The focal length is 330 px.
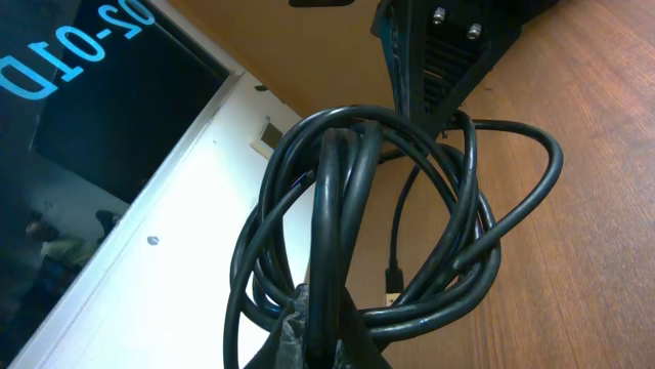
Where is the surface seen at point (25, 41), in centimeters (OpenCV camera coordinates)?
(-56.1, -26.6, 61.0)

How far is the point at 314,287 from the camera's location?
7.6cm

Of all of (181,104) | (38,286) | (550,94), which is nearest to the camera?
(38,286)

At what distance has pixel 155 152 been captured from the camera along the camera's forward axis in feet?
2.260

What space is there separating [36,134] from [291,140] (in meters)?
0.633

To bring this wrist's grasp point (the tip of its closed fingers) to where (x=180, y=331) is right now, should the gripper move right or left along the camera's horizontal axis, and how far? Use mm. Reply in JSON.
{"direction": "left", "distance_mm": 243}

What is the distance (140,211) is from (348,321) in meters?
0.629

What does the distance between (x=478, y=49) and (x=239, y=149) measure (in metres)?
0.702

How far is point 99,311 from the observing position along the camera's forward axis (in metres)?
0.483

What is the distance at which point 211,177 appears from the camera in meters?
0.720

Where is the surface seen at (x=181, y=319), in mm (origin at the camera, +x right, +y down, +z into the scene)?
(-246, 225, 555)

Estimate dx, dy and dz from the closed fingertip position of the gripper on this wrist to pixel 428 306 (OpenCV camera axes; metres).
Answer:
(0.037, 0.010, 0.024)

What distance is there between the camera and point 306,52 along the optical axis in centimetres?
89.8

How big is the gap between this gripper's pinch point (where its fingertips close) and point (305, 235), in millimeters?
751

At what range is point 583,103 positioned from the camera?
502 millimetres

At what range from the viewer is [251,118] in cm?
89.1

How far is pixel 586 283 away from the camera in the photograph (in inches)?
14.25

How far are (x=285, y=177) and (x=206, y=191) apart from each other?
0.602 meters

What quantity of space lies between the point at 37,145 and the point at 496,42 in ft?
2.262

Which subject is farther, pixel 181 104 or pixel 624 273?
pixel 181 104

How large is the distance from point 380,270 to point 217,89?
63.6 centimetres

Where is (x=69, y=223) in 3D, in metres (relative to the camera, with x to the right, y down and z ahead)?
(-0.420, 0.063, 0.532)

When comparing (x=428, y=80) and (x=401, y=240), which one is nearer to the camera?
(x=428, y=80)

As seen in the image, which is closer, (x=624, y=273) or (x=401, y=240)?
(x=624, y=273)

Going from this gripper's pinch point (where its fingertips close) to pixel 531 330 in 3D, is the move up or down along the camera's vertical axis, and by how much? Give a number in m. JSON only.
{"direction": "down", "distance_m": 0.131}

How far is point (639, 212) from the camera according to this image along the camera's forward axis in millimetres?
365

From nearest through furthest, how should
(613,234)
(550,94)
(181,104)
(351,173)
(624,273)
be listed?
(351,173) < (624,273) < (613,234) < (550,94) < (181,104)
